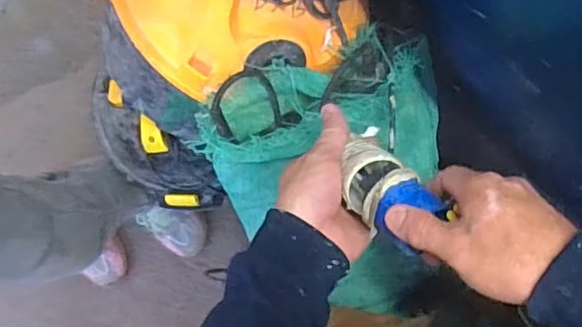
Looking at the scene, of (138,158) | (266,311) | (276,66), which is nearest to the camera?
(266,311)

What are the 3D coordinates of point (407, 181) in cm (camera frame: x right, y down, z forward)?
(8.1, 1.2, 40.6)

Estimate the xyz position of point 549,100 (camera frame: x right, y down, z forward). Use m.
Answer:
(0.268, -0.065, 0.600)

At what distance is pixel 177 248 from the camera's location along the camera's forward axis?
4.270 ft

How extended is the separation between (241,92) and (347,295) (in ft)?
0.942

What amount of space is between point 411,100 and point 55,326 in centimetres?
98.8

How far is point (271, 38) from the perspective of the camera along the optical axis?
1.923 feet

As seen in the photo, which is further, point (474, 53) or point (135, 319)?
point (135, 319)

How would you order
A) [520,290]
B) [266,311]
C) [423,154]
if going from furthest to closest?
[423,154] → [266,311] → [520,290]

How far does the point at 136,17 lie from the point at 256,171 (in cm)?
19.8

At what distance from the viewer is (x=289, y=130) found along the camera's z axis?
0.609m

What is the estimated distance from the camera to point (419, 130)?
0.703m

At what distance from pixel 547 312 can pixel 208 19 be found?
1.342ft

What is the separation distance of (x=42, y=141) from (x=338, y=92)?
858 millimetres

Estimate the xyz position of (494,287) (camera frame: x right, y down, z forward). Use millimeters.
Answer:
(115, 70, 328)

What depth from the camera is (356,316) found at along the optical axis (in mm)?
631

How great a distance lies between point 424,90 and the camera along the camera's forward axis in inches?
27.98

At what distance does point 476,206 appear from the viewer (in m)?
0.347

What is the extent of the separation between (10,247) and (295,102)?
1.234 feet

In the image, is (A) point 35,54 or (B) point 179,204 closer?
(B) point 179,204

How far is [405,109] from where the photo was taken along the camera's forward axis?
68.7cm

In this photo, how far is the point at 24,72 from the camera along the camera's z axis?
54.40 inches

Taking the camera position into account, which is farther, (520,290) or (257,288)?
(257,288)
